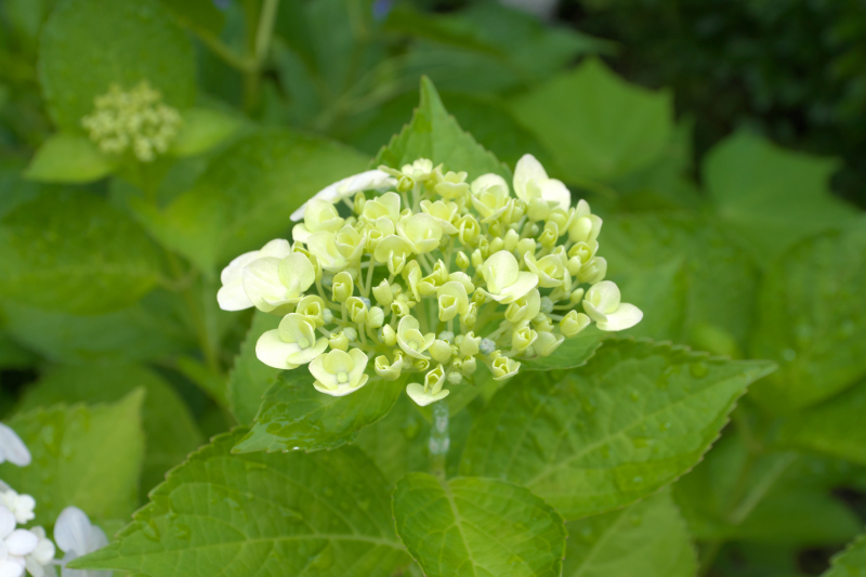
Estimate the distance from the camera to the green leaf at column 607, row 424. about 28.9 cm
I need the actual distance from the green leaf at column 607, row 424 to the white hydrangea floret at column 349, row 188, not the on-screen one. about 9.7 cm
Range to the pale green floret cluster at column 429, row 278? about 25.1 cm
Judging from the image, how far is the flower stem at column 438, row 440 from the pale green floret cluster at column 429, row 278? about 5.2 cm
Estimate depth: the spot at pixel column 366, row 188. about 27.5 cm
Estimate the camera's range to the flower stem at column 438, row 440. about 28.0 cm
